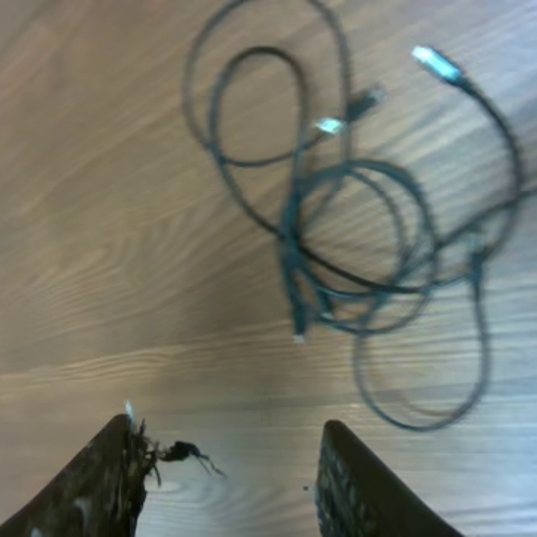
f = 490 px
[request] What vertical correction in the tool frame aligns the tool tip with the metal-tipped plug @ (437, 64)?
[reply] 6.0 cm up.
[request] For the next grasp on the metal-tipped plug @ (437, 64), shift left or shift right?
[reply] right
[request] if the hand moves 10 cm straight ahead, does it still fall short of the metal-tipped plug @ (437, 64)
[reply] Yes.
